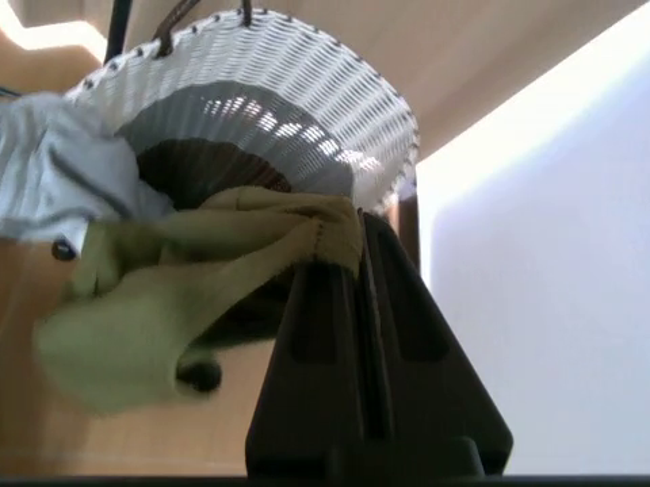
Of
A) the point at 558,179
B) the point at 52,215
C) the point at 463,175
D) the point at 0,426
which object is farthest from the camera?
the point at 463,175

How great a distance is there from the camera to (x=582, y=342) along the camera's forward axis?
0.709 metres

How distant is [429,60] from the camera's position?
0.914 m

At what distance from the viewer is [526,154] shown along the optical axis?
2.955 feet

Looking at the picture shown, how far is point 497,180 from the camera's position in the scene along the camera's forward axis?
95.2cm

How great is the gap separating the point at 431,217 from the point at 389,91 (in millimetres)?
501

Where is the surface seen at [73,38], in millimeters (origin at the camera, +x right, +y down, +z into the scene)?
(-493, -403, 853)

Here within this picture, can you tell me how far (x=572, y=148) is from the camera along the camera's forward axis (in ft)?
2.675

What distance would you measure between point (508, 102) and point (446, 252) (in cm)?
35.5

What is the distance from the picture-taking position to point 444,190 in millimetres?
1094

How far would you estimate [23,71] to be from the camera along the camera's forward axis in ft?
2.533

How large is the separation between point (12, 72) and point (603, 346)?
1083 mm

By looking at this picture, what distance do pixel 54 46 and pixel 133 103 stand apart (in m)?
0.460

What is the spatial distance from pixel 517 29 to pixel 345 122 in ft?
1.264

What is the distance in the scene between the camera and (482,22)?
82.4 cm

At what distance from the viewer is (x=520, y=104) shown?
0.923 m

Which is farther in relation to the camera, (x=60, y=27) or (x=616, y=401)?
(x=60, y=27)

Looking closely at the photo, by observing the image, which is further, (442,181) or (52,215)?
(442,181)

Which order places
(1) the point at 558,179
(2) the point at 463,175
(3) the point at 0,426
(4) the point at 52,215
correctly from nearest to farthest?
(4) the point at 52,215
(3) the point at 0,426
(1) the point at 558,179
(2) the point at 463,175

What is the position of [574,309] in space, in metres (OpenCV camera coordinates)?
(0.414, 0.109, 0.735)

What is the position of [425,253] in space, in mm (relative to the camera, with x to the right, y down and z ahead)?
(250, 26, 1097)

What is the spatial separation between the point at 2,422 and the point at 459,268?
0.878 m

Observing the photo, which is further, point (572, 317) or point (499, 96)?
point (499, 96)
